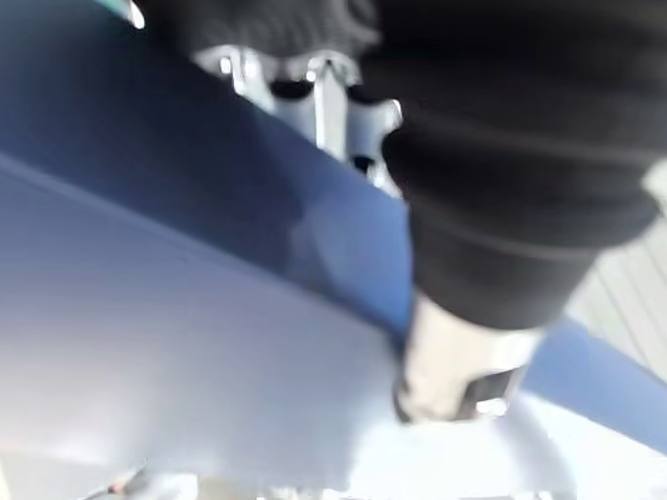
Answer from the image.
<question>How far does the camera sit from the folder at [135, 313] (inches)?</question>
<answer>3.5 in.</answer>
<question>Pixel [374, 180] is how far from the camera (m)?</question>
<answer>0.123 m from the camera.</answer>
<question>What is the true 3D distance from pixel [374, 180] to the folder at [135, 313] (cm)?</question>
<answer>7.7 cm</answer>
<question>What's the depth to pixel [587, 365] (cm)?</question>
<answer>Maybe 14.1 cm.</answer>
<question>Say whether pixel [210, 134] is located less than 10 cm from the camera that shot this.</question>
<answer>yes</answer>
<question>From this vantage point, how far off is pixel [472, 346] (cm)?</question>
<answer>7.3 cm, roughly.</answer>
